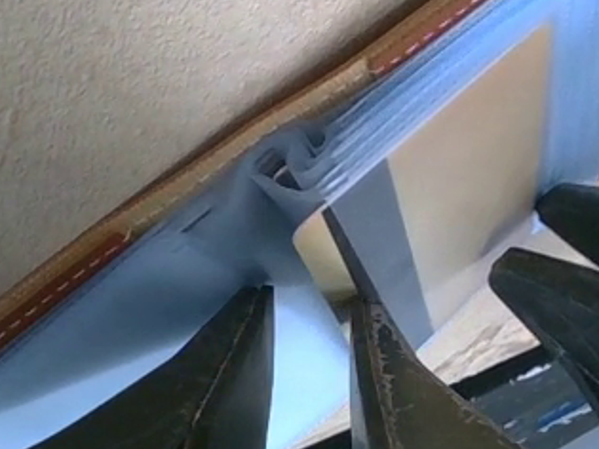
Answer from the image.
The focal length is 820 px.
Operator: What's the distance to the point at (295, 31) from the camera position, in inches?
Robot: The distance between the lens and the point at (295, 31) is 4.5 inches.
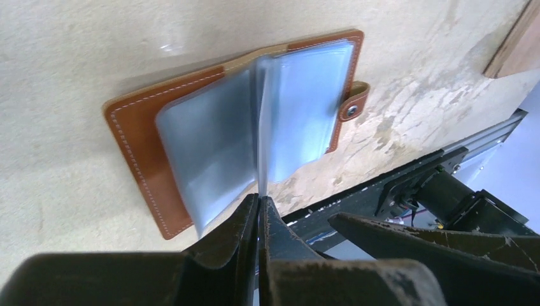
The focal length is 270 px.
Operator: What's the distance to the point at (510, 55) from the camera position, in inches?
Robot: The distance between the lens and the point at (510, 55) is 11.9 inches.
